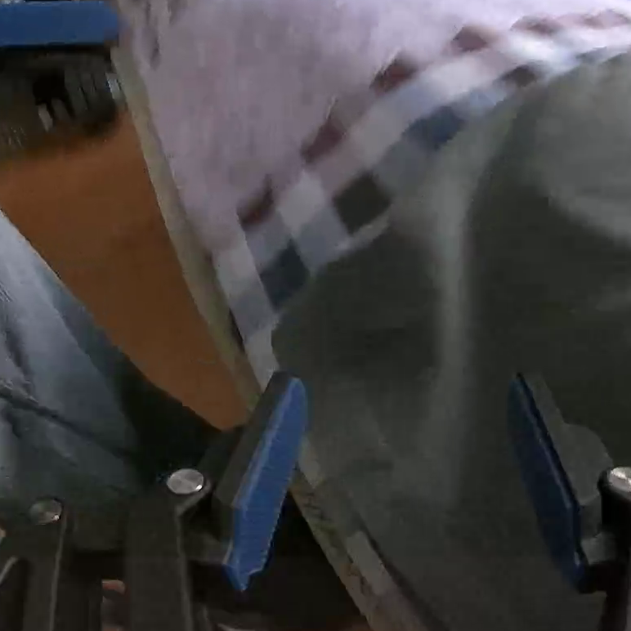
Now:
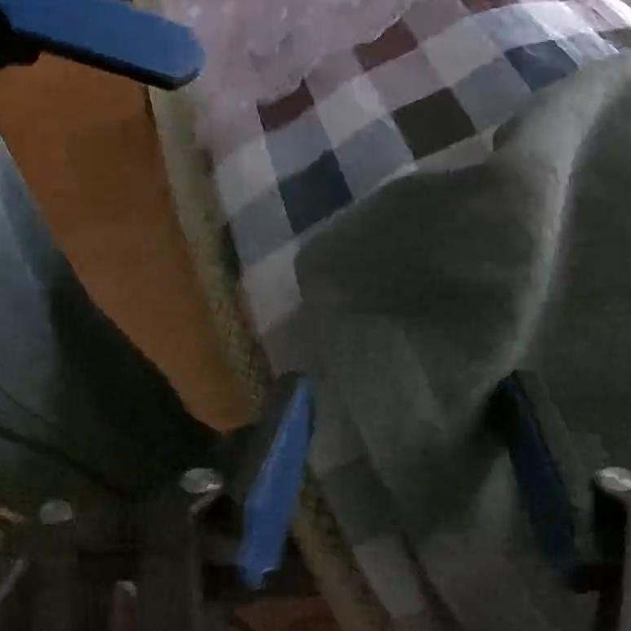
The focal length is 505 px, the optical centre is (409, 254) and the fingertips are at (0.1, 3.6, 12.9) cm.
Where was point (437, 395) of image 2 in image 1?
[385, 430]
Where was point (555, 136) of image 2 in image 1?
[439, 196]
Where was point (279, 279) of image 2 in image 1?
[264, 352]
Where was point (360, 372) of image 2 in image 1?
[324, 419]
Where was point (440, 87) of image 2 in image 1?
[363, 168]
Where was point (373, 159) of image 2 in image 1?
[321, 242]
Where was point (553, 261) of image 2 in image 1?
[459, 302]
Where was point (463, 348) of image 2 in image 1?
[402, 388]
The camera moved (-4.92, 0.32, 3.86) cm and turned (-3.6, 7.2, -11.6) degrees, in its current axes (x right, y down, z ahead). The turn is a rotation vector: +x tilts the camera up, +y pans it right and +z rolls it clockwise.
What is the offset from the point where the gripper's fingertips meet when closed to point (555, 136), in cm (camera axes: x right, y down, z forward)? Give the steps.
In image 1: (439, 196)
Lens distortion: small
Corrected for the turn = (439, 196) rotated by (3.6, -7.2, 11.6) degrees = (390, 165)
Disparity in x = 390 − 555 = -165 px
Pixels from centre = 390 − 409 = -19 px
Depth = (focal length × move right − pixels from centre × move ahead) / disparity = (505 × (-4.92) − (-19) × 3.86) / (-165) = (-2484.6 − (-73.34)) / (-165) = -2411.26 / (-165) = 14.6 cm
Right of the camera ≈ 4.4 cm
Down from the camera ≈ -3.6 cm
From the fingertips = (right, down, depth) − fingertips = (4.4, -3.6, 14.6) − (0.1, 3.6, 12.9) = (4.3, -7.2, 1.7) cm
Is that point where the fingertips would close? no
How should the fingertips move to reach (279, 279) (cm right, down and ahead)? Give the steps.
In image 1: (264, 352)
Lens distortion: small
Corrected for the turn = (264, 352) rotated by (3.6, -7.2, 11.6) degrees = (180, 285)
Disparity in x = 180 − 279 = -99 px
Pixels from centre = 180 − 409 = -229 px
Depth = (focal length × move right − pixels from centre × move ahead) / disparity = (505 × (-4.92) − (-229) × 3.86) / (-99) = (-2484.6 − (-883.94)) / (-99) = -1600.66 / (-99) = 16.2 cm
Right of the camera = (x − centre x) × depth / focal length = (279 − 409) × 16.2 / 505 = -4.2 cm
Down from the camera = (y − centre y) × depth / focal length = (279 − 254) × 16.2 / 505 = 0.8 cm
From the fingertips = (right, down, depth) − fingertips = (-4.2, 0.8, 16.2) − (0.1, 3.6, 12.9) = (-4.3, -2.8, 3.3) cm
Is that point where the fingertips would close? no
